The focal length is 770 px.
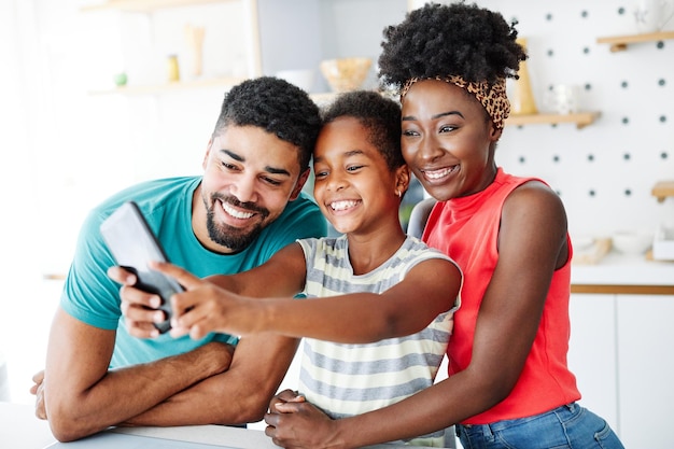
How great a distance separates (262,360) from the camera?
142 centimetres

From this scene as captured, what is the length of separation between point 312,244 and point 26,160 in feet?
9.47

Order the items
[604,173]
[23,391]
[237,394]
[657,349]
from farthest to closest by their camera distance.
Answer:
1. [23,391]
2. [604,173]
3. [657,349]
4. [237,394]

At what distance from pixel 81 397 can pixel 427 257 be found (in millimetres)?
639

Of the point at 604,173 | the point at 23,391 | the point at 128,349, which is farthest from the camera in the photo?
the point at 23,391

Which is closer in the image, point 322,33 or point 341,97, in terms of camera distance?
point 341,97

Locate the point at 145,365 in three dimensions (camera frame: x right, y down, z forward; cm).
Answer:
(-34, 25, 138)

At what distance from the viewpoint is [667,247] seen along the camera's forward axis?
255 cm

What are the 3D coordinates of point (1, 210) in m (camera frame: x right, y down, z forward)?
(-1.60, -0.07, 3.66)

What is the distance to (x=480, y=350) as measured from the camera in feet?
4.00

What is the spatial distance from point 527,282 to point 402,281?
8.1 inches

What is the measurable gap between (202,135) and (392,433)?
2894 millimetres

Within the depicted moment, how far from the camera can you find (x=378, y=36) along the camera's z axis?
325 centimetres

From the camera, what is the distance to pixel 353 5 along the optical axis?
10.7 feet

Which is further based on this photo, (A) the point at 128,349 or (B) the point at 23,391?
(B) the point at 23,391

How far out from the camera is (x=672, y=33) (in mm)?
2650

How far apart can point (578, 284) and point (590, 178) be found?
23.8 inches

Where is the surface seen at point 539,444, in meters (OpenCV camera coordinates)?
(0.34, 0.36, 1.27)

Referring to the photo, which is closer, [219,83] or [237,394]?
[237,394]

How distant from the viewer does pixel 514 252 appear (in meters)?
1.22

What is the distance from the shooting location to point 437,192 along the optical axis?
4.42 ft

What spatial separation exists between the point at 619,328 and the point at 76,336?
186cm

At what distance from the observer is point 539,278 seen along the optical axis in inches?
47.9
